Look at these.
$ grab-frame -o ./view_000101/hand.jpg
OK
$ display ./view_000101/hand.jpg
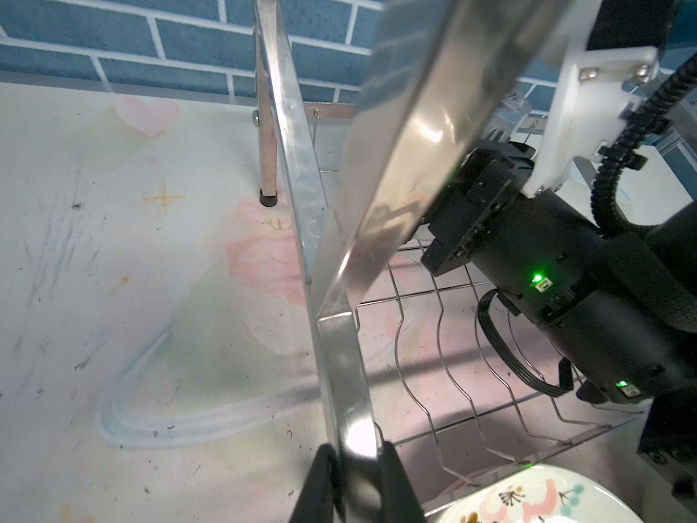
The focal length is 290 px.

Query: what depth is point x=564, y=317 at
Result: 0.120 meters
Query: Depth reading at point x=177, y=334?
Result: 0.214 meters
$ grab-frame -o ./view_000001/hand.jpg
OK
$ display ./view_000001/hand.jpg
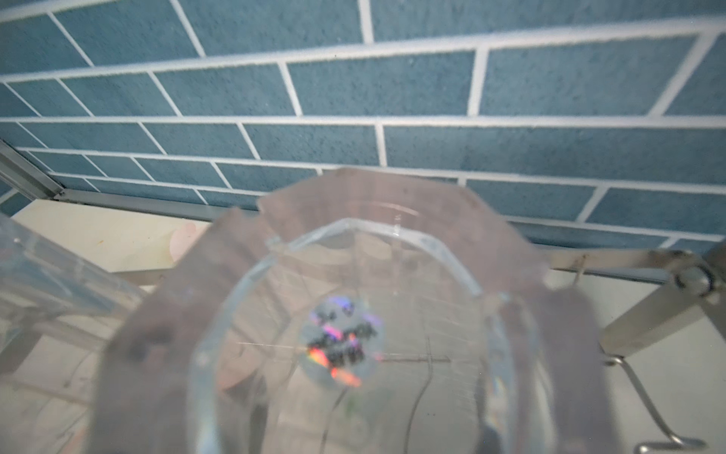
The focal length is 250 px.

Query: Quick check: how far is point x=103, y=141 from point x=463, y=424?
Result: 0.440 meters
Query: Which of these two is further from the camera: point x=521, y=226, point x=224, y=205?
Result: Point x=224, y=205
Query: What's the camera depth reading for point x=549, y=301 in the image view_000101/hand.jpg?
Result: 0.125 meters
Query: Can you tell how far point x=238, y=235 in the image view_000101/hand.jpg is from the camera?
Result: 0.261 meters
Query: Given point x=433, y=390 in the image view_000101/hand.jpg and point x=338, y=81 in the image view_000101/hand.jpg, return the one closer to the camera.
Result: Point x=433, y=390 in the image view_000101/hand.jpg
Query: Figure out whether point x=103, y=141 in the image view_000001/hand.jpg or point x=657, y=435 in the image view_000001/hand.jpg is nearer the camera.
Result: Point x=657, y=435 in the image view_000001/hand.jpg
